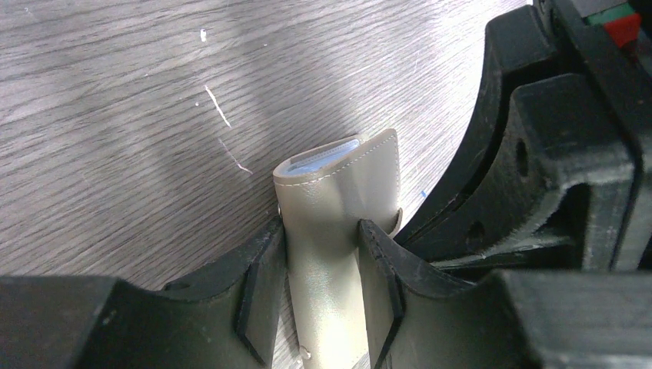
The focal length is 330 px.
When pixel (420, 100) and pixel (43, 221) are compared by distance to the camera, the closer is pixel (43, 221).
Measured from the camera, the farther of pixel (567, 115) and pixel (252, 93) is pixel (252, 93).
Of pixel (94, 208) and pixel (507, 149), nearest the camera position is pixel (507, 149).
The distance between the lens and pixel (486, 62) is 8 centimetres.
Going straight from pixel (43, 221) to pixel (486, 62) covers 13 centimetres.
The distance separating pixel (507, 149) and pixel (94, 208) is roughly 11 centimetres.
